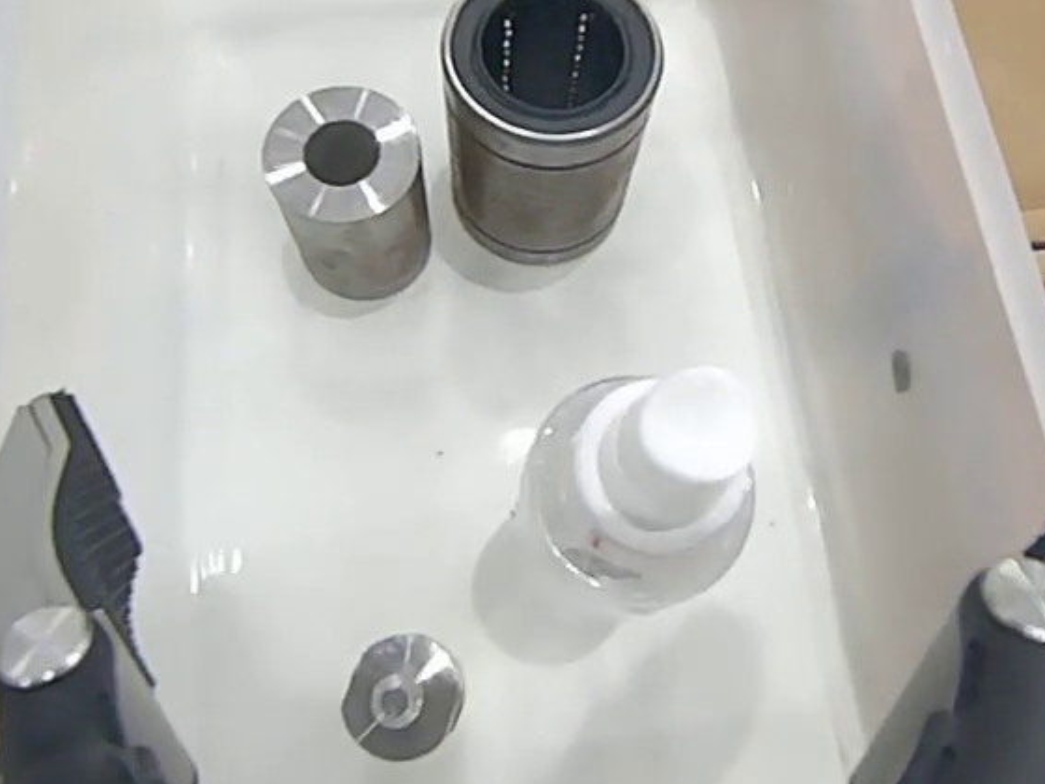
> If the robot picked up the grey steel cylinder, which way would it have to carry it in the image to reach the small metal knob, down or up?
down
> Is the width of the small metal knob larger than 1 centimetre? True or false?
true
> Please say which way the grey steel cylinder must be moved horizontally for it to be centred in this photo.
right
